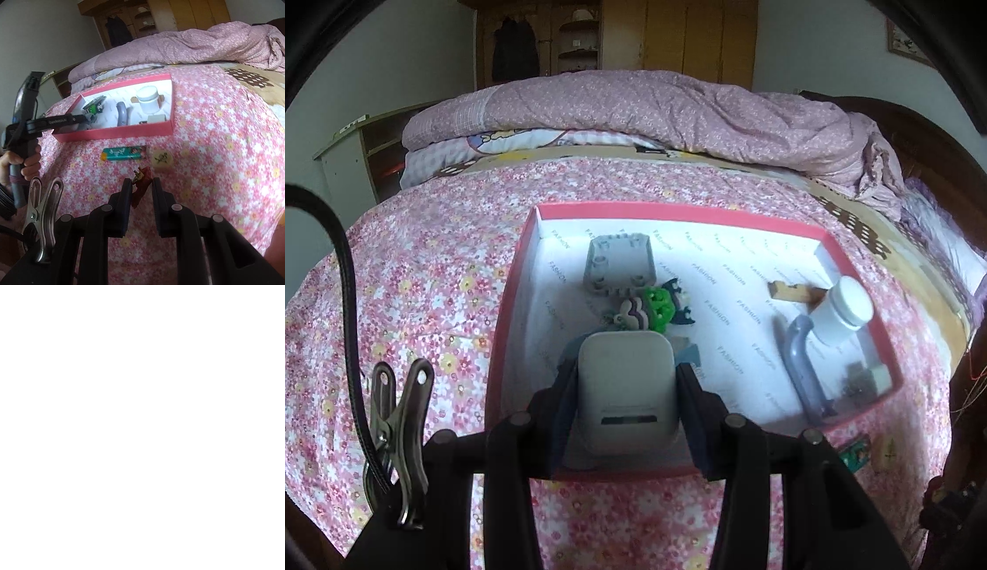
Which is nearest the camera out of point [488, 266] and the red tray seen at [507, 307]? red tray seen at [507, 307]
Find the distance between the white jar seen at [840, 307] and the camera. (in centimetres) 14.5
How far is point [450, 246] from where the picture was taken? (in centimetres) 20.8
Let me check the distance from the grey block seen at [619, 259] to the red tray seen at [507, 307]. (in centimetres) 8.3
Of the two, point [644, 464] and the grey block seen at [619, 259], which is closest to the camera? point [644, 464]
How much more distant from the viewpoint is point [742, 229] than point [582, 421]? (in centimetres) 12.1
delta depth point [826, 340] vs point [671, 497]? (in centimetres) 5.7
